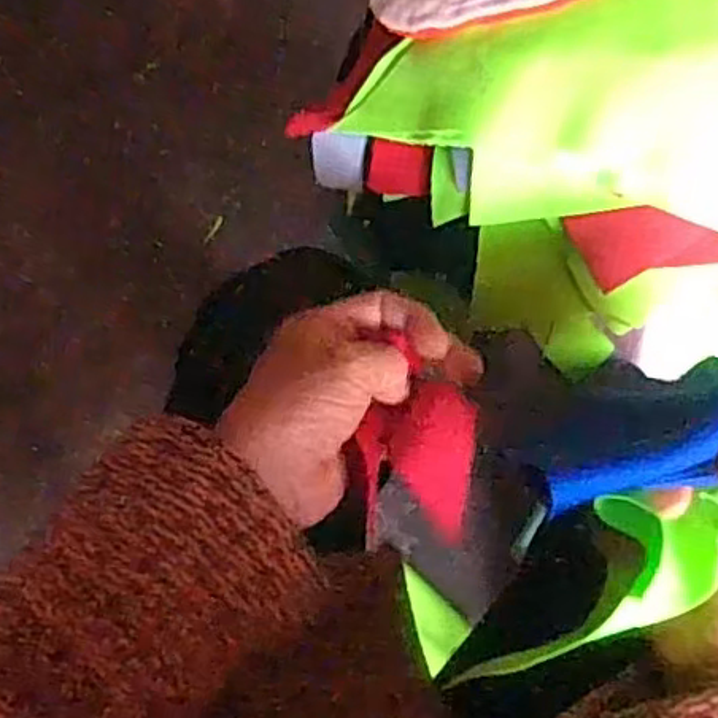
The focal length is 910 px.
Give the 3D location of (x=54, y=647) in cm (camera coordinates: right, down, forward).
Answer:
(-10.2, 9.7, 30.0)

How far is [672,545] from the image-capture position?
355mm

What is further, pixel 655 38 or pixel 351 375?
pixel 655 38

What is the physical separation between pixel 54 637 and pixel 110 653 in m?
0.019

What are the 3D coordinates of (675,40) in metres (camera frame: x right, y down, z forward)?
(0.141, -0.140, 0.412)

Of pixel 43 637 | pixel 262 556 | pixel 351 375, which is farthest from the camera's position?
pixel 351 375

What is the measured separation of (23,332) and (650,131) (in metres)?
0.678

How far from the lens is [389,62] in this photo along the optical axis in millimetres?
463

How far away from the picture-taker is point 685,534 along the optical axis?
0.356 m

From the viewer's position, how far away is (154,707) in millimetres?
305

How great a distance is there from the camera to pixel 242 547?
1.084 ft

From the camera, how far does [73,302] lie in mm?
943

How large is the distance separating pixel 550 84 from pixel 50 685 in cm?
32.7

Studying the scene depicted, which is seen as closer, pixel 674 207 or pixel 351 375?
pixel 351 375

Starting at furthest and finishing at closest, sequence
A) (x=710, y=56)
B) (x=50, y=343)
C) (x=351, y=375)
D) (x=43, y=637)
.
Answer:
(x=50, y=343)
(x=710, y=56)
(x=351, y=375)
(x=43, y=637)

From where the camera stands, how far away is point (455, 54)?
0.440 m

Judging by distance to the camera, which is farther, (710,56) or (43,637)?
(710,56)

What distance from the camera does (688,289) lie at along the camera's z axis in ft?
1.453

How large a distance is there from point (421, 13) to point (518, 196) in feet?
0.331

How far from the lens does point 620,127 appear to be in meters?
0.419

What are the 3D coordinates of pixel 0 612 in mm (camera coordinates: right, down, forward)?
(-122, 86, 305)

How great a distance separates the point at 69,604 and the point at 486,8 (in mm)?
320

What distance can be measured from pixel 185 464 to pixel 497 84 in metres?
0.231
